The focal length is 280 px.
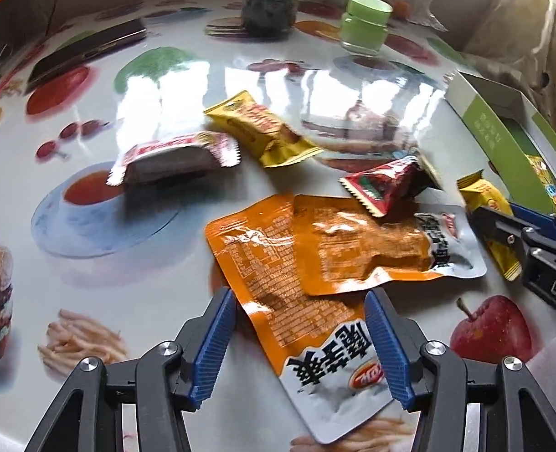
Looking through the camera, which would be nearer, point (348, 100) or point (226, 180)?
point (226, 180)

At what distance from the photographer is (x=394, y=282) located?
0.14 metres

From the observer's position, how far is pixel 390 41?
30.8 centimetres

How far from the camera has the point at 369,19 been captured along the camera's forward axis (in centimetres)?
22.8

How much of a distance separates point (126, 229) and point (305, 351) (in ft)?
0.36

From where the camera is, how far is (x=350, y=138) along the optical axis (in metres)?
0.19

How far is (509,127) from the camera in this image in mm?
237

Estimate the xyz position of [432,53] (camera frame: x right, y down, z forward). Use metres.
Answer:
(0.227, -0.260, 0.314)

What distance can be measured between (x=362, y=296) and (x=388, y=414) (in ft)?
0.20

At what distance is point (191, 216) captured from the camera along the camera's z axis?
0.476 ft

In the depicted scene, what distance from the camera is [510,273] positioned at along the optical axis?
0.450 ft

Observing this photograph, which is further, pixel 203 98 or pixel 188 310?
pixel 203 98

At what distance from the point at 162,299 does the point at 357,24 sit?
311mm

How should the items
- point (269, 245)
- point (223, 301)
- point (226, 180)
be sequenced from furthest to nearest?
point (226, 180) > point (269, 245) > point (223, 301)

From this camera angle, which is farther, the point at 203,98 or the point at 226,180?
the point at 203,98

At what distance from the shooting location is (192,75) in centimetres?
21.0

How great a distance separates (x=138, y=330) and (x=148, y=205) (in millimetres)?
68

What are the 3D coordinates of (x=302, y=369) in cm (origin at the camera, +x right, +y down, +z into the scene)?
(1.0, 6.2, 11.1)

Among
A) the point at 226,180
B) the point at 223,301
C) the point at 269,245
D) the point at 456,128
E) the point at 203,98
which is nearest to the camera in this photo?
the point at 223,301

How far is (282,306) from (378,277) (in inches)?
1.93

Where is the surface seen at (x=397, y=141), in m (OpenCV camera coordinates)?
(0.090, -0.065, 0.193)

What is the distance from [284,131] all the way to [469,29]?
2.444 ft

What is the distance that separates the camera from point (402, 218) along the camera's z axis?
0.489 feet
